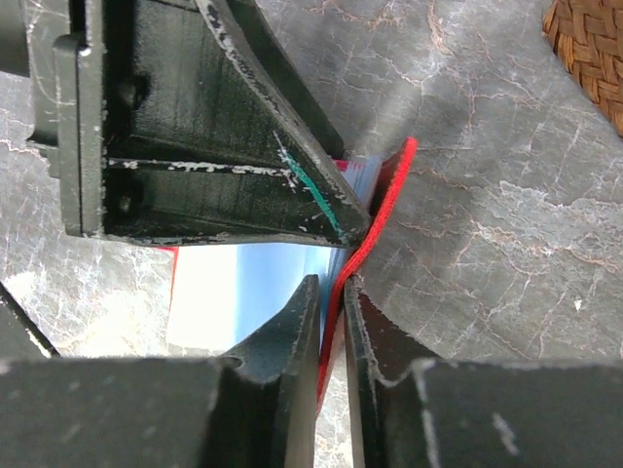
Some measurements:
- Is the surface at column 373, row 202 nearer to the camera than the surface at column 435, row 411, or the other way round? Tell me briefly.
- the surface at column 435, row 411
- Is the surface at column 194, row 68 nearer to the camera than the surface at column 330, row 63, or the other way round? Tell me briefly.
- the surface at column 194, row 68
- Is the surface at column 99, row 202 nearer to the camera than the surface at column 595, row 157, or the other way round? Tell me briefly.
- the surface at column 99, row 202
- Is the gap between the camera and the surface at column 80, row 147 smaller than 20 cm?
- yes
